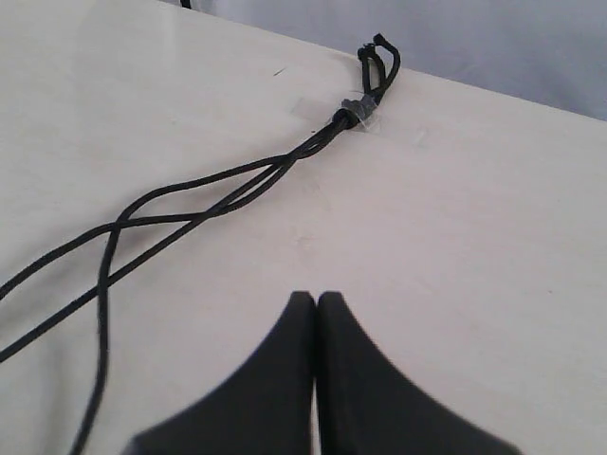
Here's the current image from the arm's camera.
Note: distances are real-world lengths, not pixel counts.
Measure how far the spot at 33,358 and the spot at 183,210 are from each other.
15.2 centimetres
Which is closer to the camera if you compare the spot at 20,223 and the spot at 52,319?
the spot at 52,319
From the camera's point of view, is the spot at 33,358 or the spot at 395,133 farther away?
the spot at 395,133
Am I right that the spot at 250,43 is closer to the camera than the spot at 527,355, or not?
no
